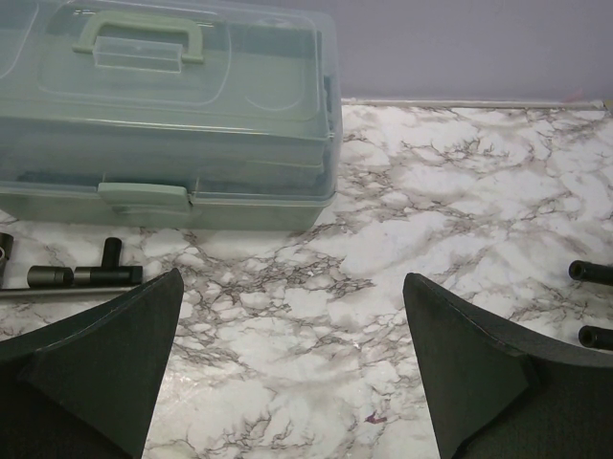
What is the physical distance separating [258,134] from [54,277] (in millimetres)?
308

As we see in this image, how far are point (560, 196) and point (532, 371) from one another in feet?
2.292

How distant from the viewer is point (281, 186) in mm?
433

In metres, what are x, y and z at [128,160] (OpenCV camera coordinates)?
(-0.182, -0.075, 0.375)

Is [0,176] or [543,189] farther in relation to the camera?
[543,189]

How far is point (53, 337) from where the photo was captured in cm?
8.3

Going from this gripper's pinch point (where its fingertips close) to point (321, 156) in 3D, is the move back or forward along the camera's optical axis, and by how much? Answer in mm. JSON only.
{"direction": "forward", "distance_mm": 247}

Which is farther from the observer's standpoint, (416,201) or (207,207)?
(416,201)

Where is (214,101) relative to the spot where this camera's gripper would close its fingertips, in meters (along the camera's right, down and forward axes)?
(-0.084, -0.144, 0.205)

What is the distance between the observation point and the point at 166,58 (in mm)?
365

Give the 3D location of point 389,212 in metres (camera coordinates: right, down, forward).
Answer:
(0.122, -0.033, 0.576)

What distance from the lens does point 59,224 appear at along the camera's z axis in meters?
0.498

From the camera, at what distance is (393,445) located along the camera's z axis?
443 millimetres

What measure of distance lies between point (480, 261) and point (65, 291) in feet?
1.840

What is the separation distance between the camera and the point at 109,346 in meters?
0.095

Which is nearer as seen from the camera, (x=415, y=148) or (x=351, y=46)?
(x=351, y=46)

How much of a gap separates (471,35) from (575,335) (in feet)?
1.559

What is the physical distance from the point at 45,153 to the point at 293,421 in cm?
39.0

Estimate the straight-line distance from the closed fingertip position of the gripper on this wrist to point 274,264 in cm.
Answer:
37.1

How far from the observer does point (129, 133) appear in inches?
13.50

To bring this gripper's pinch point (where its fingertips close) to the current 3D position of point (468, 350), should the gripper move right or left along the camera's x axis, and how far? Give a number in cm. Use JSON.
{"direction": "right", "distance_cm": 4.6}

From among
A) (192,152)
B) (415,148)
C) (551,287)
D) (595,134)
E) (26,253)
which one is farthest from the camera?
(595,134)

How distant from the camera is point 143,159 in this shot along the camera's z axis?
0.375 metres

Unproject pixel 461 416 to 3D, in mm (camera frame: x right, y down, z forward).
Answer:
(39, 47, 96)

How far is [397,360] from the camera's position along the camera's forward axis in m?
0.486

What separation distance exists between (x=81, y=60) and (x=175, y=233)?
0.765 ft

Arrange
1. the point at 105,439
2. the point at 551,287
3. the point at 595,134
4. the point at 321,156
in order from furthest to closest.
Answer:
the point at 595,134, the point at 551,287, the point at 321,156, the point at 105,439
